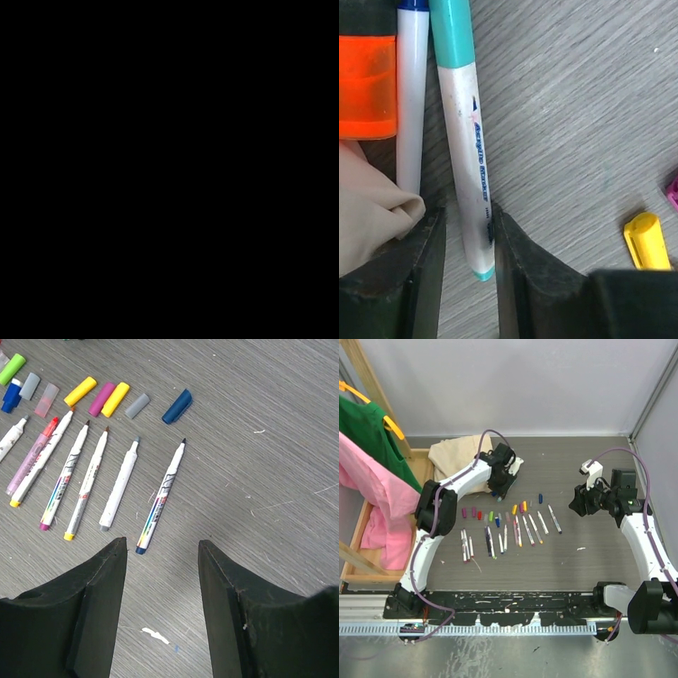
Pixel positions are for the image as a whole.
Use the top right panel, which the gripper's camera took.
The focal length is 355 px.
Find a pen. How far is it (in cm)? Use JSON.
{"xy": [462, 138], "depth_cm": 12.1}
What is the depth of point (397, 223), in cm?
10.4
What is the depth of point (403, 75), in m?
0.11
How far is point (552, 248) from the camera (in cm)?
16.1
